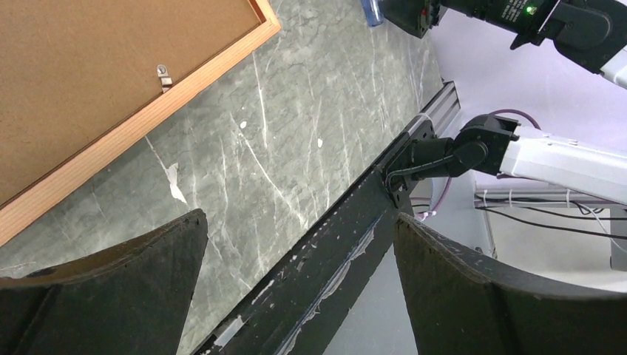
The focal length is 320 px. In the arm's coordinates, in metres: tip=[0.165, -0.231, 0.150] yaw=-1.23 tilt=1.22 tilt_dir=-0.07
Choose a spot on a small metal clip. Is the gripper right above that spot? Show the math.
Small metal clip: pixel (162, 70)
Where the gripper would land: (170, 219)
Gap right in the image ≈ -0.022 m
Gap up in the image ≈ 0.106 m
Image right, in the arm's axes = (cos(yaw), sin(yaw)) = (cos(-1.23), sin(-1.23)) = (0.334, -0.942)
Image up, in the arm's axes = (-sin(yaw), cos(yaw)) = (0.942, 0.334)
Move = gap right · image right + gap up · image up = -0.022 · (0.334, -0.942) + 0.106 · (0.942, 0.334) = (0.093, 0.056) m
Goal = tip + move = (0.165, -0.231) + (0.093, 0.056) = (0.258, -0.175) m
Length of the move = √(0.093² + 0.056²) = 0.109 m
Lined up (within 0.02 m)? 0.109 ≥ 0.02, so no
